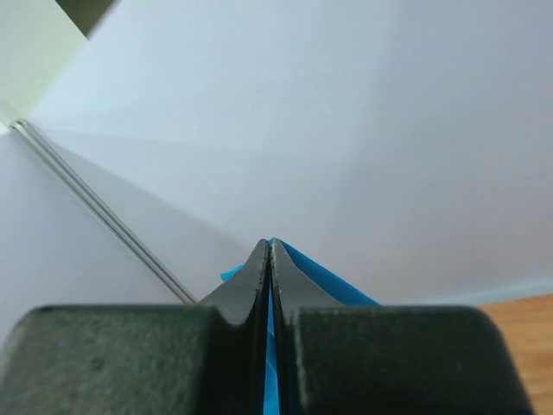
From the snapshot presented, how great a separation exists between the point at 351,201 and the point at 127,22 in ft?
1.91

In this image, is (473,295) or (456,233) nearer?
(456,233)

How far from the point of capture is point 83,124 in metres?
0.84

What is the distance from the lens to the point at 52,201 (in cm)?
90.6

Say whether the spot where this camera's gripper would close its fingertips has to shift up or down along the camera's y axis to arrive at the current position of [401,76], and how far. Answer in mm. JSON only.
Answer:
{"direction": "up", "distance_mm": 237}

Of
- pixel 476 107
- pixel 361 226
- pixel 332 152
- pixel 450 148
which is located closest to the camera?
pixel 476 107

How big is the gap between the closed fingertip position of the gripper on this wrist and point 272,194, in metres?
0.63

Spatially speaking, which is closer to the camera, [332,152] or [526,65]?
[526,65]

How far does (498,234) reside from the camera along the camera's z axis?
657 mm

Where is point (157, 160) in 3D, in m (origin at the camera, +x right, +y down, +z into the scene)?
(-0.286, -0.113, 0.830)

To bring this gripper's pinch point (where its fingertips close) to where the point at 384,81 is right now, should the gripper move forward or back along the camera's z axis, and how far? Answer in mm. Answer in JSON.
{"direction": "forward", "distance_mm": 421}

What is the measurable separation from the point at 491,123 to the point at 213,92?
0.51 m

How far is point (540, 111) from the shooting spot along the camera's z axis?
1.710ft

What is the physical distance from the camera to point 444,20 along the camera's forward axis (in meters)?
0.50

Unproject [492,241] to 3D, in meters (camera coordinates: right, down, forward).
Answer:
(0.444, 0.072, 0.670)

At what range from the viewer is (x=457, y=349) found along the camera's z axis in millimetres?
31

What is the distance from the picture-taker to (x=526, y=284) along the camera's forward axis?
0.69 meters

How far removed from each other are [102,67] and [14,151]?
1.228ft

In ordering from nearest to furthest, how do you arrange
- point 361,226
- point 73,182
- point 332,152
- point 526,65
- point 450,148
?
point 526,65
point 450,148
point 332,152
point 361,226
point 73,182

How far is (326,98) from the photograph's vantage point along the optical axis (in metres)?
0.62

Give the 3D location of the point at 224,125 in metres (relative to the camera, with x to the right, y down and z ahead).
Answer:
(-0.104, -0.172, 0.716)

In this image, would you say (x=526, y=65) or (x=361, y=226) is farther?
(x=361, y=226)

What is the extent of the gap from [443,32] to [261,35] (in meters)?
0.30

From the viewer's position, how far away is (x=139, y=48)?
679mm

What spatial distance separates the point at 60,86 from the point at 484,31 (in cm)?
88.1

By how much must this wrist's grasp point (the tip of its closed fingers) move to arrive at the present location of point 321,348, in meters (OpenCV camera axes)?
(0.006, -0.006, -0.115)

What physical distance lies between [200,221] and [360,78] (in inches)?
21.52
